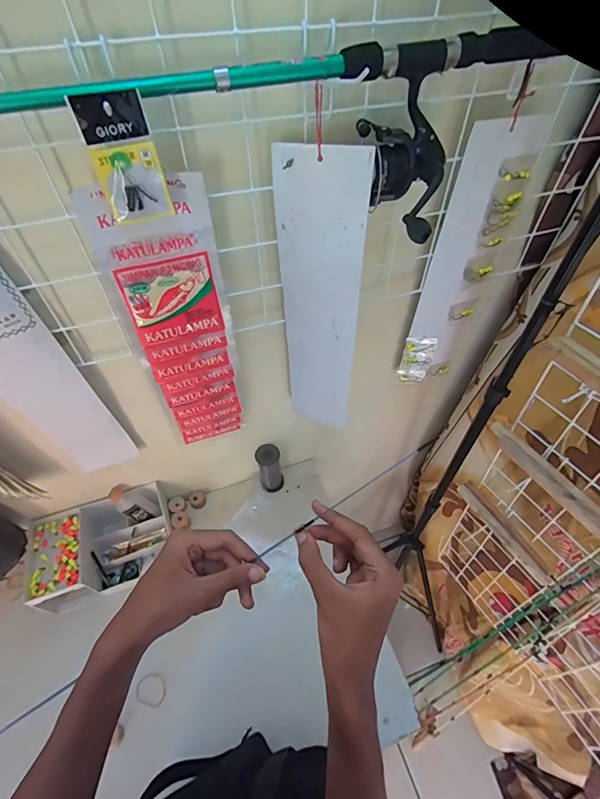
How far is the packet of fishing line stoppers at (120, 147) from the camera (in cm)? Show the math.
Edges: (100, 91), (140, 220)
True size: about 11.3 cm
Size in the image = sqrt((140 - 100)^2 + (220 - 91)^2) = 135 px
Focal length: about 390 px
Distance = focal length * true size / size in the image = 390 * 11.3 / 135 = 32.6 cm
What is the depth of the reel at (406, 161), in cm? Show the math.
Edges: (408, 91), (431, 231)
True size: about 13.6 cm
Size in the image = sqrt((431 - 408)^2 + (231 - 91)^2) = 142 px
Distance = focal length * true size / size in the image = 390 * 13.6 / 142 = 37.4 cm
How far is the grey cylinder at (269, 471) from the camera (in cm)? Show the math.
Edges: (265, 444), (274, 492)
True size: about 10.3 cm
Size in the image = sqrt((274 - 265)^2 + (492 - 444)^2) = 49 px
Distance = focal length * true size / size in the image = 390 * 10.3 / 49 = 82.0 cm
